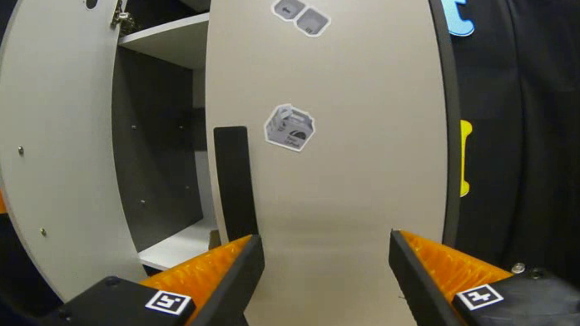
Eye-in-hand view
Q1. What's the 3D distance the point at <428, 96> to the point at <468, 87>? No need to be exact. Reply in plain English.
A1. Straight-line distance, the point at <428, 96> to the point at <468, 87>: 0.76 m.

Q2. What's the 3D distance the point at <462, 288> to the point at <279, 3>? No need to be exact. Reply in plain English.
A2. Straight-line distance, the point at <462, 288> to the point at <279, 3>: 0.30 m.

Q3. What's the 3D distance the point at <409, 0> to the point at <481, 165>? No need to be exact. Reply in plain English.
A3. Straight-line distance, the point at <409, 0> to the point at <481, 165>: 0.84 m.

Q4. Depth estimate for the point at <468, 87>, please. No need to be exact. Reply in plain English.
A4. The point at <468, 87> sits 0.76 m from the camera.

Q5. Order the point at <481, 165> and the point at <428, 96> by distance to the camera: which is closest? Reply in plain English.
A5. For the point at <481, 165> versus the point at <428, 96>, closer to the camera is the point at <428, 96>.

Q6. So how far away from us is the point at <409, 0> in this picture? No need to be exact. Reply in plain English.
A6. The z-distance from the camera to the point at <409, 0> is 0.22 m.

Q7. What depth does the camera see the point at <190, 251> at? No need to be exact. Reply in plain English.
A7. Relative to the camera, the point at <190, 251> sits at a depth of 0.48 m.

